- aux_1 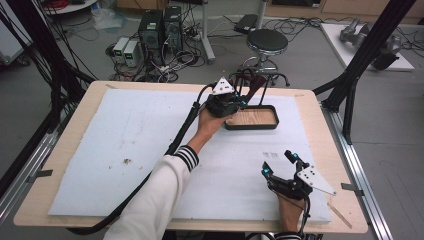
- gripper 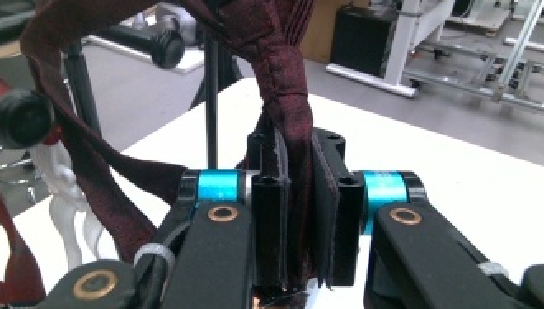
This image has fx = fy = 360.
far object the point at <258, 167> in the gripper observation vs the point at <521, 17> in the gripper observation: the point at <521, 17> in the gripper observation
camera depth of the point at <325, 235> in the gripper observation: 0.08 m
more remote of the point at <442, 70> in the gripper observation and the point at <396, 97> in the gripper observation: the point at <442, 70> in the gripper observation
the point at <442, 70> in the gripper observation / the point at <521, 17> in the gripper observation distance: 1.56 m
